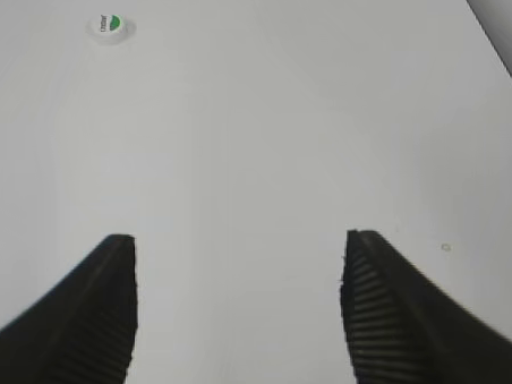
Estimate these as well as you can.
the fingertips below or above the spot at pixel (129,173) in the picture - below
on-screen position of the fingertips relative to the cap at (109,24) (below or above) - below
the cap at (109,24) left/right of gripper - left
